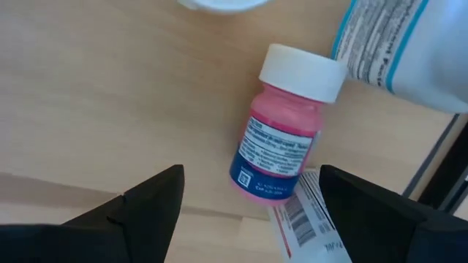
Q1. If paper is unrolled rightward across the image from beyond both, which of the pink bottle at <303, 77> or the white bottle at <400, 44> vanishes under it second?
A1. the white bottle

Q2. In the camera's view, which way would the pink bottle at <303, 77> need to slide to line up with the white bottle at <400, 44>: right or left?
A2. right

